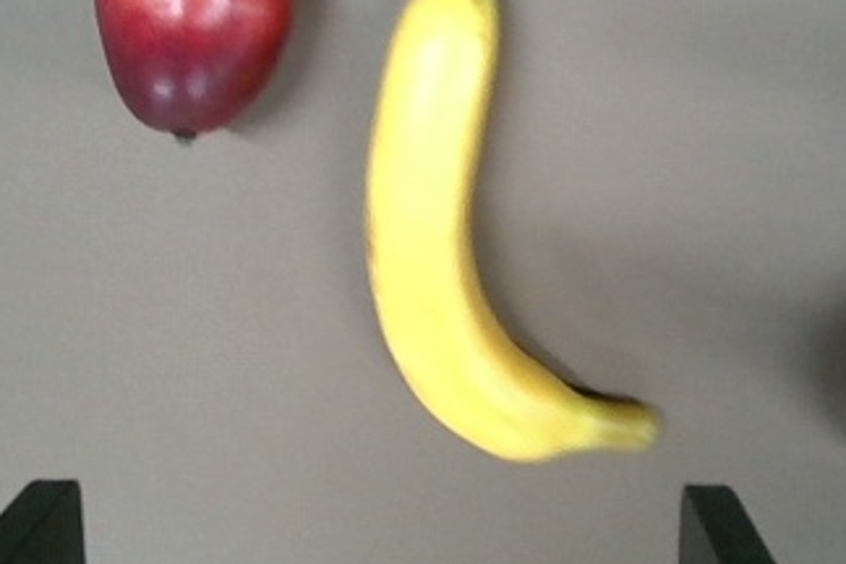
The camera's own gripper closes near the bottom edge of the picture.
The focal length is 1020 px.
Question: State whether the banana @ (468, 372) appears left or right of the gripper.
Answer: To grasp the banana @ (468, 372), the jaws have to slide right.

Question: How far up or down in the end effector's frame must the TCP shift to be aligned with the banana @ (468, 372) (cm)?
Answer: In the gripper frame, the vertical correction needed to align with the banana @ (468, 372) is 3.3 centimetres down.

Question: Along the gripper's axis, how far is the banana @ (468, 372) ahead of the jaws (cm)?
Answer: The fingertips would draw even with the banana @ (468, 372) after a forward move of 19.6 centimetres.

